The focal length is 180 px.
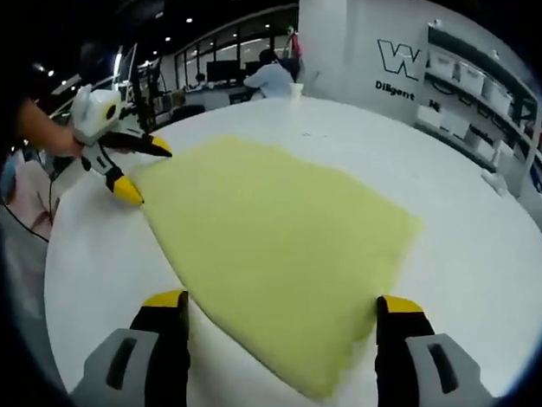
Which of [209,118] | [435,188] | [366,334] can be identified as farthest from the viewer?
[209,118]

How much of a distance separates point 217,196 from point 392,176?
262mm

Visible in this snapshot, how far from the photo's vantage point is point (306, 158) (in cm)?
27.9

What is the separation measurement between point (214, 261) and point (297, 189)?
0.403ft

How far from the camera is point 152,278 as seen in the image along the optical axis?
127 mm

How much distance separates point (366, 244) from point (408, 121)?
7.933ft

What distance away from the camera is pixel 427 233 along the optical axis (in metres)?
0.15

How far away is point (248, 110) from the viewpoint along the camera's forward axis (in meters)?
0.58

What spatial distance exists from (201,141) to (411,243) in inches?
15.82

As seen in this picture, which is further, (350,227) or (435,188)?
(435,188)

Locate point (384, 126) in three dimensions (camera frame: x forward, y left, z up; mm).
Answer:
(493, -379, 265)

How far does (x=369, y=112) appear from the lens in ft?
2.19

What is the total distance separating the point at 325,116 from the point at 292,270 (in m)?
0.53

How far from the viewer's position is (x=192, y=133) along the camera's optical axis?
1.346 ft

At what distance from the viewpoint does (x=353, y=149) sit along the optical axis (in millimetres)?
316

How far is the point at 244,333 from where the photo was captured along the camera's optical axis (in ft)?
0.32

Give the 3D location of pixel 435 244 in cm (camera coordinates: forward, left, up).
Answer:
(14.1, -18.7, -4.4)

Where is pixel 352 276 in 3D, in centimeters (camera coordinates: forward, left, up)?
(12.3, -6.3, -5.6)

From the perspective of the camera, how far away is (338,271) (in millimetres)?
127

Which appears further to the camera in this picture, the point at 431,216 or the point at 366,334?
the point at 431,216

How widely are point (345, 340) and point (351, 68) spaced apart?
2.67 metres

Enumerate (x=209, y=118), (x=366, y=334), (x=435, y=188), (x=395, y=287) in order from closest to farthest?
(x=366, y=334), (x=395, y=287), (x=435, y=188), (x=209, y=118)

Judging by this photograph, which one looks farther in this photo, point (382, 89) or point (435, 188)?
point (382, 89)
